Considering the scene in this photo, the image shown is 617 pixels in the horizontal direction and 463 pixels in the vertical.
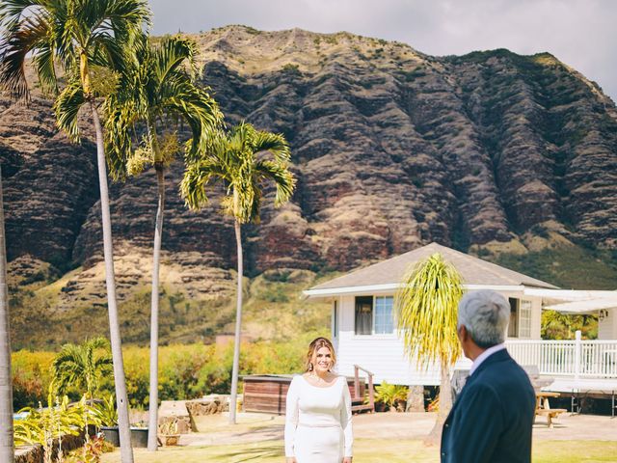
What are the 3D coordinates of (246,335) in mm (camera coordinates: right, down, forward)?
(-5726, 9543, 74812)

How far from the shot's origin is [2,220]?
24.0ft

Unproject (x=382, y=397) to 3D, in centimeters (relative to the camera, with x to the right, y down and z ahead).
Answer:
(237, 535, 2614)

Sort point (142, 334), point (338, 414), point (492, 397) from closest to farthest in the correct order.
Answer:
1. point (492, 397)
2. point (338, 414)
3. point (142, 334)

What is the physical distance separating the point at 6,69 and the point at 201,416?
51.5 ft

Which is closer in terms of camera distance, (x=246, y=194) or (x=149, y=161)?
(x=149, y=161)

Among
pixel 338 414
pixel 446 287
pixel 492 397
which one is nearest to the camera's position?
pixel 492 397

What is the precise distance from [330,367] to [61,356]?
1477 cm

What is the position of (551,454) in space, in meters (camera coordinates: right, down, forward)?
(4.15, 3.81, 13.85)

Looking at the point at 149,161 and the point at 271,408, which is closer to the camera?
the point at 149,161

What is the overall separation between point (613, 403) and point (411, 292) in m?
8.91

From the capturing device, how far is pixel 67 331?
7981cm

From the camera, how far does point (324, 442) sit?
20.7 feet

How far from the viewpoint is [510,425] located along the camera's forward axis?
11.2ft

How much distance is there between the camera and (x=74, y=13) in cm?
1291

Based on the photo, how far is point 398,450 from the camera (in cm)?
1491

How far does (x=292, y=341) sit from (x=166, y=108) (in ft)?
71.6

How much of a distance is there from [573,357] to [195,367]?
1322cm

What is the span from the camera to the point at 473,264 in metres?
28.1

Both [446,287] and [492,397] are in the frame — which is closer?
[492,397]

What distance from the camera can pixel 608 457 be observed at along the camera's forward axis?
44.6 feet

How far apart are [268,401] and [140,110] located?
44.7ft

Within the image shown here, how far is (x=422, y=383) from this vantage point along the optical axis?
26.4 m
